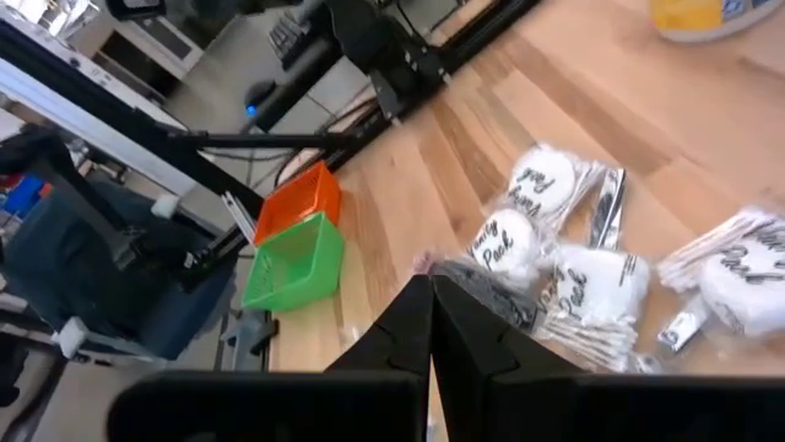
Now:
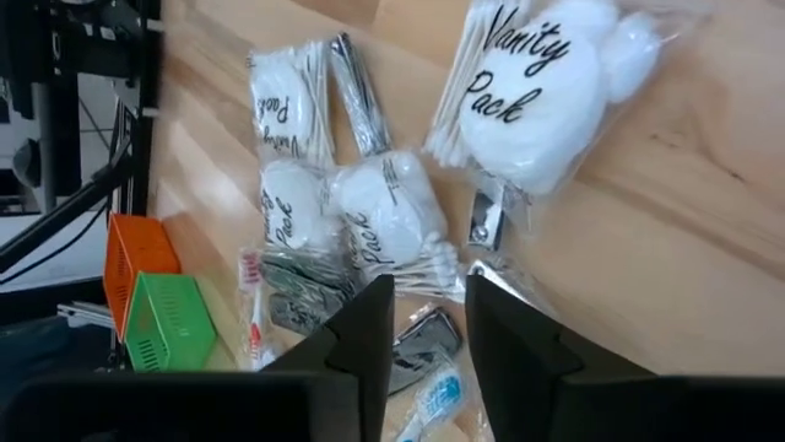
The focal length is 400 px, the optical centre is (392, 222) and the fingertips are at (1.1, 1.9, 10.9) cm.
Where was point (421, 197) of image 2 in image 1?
[640, 291]
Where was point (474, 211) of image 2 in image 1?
[673, 321]
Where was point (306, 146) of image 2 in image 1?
[542, 215]
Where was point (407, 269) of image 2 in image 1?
[591, 331]
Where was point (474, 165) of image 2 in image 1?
[688, 295]
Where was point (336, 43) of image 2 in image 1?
[615, 173]
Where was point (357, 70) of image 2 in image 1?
[620, 196]
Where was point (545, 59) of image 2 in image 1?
out of view
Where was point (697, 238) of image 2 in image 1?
out of view
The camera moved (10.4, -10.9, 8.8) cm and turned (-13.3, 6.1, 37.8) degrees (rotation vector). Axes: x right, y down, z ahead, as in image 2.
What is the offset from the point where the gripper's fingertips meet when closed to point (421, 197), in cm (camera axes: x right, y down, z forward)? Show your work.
Match in image 1: (640, 291)
Lens distortion: small
Corrected for the turn = (640, 291) rotated by (13.3, -6.1, -37.8) degrees = (555, 54)
Parallax in y = 54 − 197 = -143 px
Pixels from centre = 54 − 222 = -168 px
Depth = (focal length × move down − pixels from centre × move ahead) / parallax = (400 × (-10.9) − (-168) × 8.8) / (-143) = (-4360 − (-1478.4)) / (-143) = -2881.6 / (-143) = 20.2 cm
Right of the camera = (x − centre x) × depth / focal length = (421 − 392) × 20.2 / 400 = 1.5 cm
Down from the camera = (y − centre y) × depth / focal length = (197 − 222) × 20.2 / 400 = -1.3 cm
From the fingertips = (right, down, depth) − fingertips = (1.5, -1.3, 20.2) − (1.1, 1.9, 10.9) = (0.4, -3.2, 9.3) cm
Would closing now pinch that exact spot? no
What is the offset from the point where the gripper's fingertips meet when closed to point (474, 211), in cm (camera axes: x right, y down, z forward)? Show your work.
Match in image 1: (673, 321)
Lens distortion: small
Corrected for the turn = (673, 321) rotated by (13.3, -6.1, -37.8) degrees = (594, 60)
Parallax in y = 60 − 211 = -151 px
Pixels from centre = 60 − 222 = -162 px
Depth = (focal length × move down − pixels from centre × move ahead) / parallax = (400 × (-10.9) − (-162) × 8.8) / (-151) = (-4360 − (-1425.6)) / (-151) = -2934.4 / (-151) = 19.4 cm
Right of the camera = (x − centre x) × depth / focal length = (474 − 392) × 19.4 / 400 = 4.0 cm
Down from the camera = (y − centre y) × depth / focal length = (211 − 222) × 19.4 / 400 = -0.5 cm
From the fingertips = (right, down, depth) − fingertips = (4.0, -0.5, 19.4) − (1.1, 1.9, 10.9) = (2.9, -2.4, 8.5) cm
Would closing now pinch that exact spot? no
